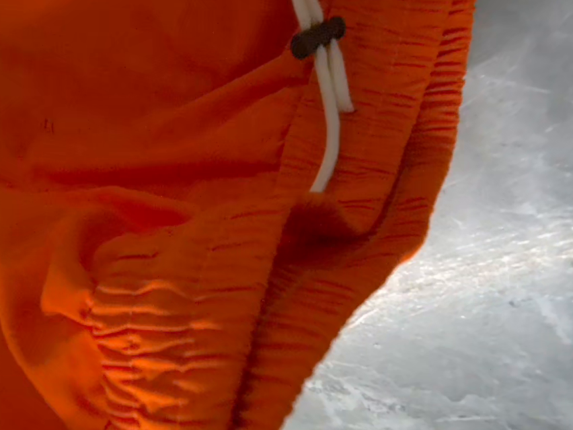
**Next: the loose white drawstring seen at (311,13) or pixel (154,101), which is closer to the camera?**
The loose white drawstring seen at (311,13).

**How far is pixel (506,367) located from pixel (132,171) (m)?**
0.214 meters.

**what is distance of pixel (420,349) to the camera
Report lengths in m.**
0.256 meters.

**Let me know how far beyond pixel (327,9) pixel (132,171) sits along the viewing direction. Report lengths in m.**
0.048 meters.

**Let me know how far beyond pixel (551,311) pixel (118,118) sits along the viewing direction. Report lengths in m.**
0.034 meters.

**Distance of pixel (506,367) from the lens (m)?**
0.243 meters.

